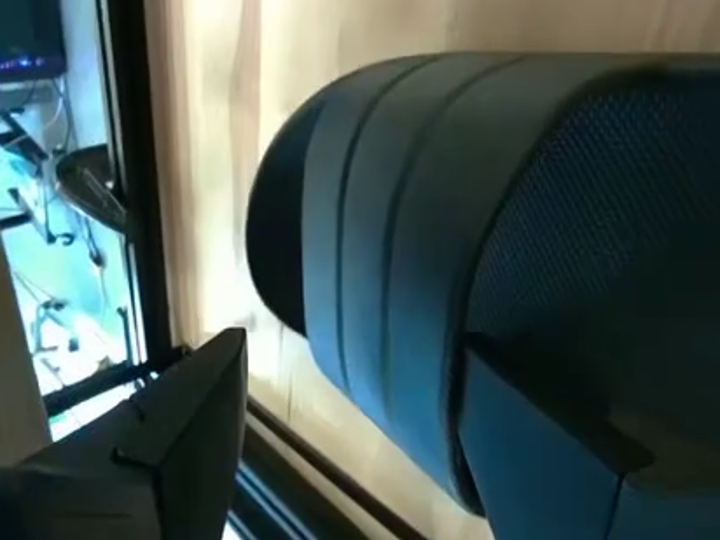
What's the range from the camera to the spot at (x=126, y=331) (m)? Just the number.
0.380
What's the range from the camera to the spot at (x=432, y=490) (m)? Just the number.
0.245
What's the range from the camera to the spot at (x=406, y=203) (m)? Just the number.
0.107
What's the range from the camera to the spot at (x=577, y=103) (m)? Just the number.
0.097
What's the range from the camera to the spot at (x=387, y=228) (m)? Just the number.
0.111
